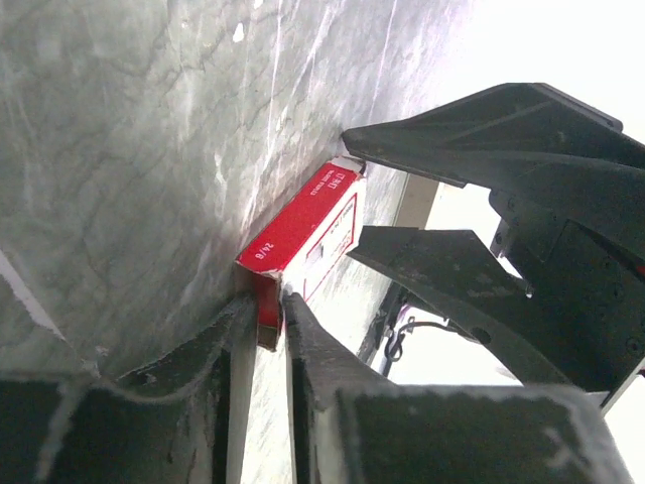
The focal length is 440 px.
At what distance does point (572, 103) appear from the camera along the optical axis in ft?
0.58

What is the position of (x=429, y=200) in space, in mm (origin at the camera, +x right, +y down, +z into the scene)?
(89, -35, 372)

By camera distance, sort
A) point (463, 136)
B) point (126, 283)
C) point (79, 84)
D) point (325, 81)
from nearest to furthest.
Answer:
point (79, 84) < point (126, 283) < point (325, 81) < point (463, 136)

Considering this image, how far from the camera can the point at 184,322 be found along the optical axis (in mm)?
117

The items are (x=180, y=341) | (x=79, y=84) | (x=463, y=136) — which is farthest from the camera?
(x=463, y=136)

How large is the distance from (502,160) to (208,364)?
0.401 feet

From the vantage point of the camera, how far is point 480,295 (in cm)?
18.8

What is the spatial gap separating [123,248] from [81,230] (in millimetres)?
12

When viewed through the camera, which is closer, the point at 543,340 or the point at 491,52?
the point at 543,340

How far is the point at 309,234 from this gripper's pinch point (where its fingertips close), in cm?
2.5

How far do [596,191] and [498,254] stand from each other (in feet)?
0.28

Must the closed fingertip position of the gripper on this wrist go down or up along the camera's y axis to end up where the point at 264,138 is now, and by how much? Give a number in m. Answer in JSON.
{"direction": "up", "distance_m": 0.048}

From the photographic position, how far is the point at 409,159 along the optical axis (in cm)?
17.1

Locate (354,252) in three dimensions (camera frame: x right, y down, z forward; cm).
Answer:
(1.4, 0.5, 20.3)

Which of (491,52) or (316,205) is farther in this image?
(491,52)

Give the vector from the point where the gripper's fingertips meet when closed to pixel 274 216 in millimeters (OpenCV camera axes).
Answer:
(2, -27, 2)

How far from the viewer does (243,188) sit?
124mm

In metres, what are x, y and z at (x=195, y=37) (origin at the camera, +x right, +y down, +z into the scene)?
(-0.026, -0.041, 0.085)

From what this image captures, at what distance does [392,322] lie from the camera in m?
0.53

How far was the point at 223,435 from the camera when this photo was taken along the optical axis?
8.6 cm

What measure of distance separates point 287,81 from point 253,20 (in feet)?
0.09

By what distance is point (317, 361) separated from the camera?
0.277 feet

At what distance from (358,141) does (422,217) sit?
0.21 metres

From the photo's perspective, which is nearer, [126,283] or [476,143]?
[126,283]

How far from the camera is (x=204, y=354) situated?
0.09m

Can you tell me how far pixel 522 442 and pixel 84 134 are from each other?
0.236 ft

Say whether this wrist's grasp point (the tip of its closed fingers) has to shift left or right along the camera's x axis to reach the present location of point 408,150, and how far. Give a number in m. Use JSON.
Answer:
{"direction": "right", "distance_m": 0.052}
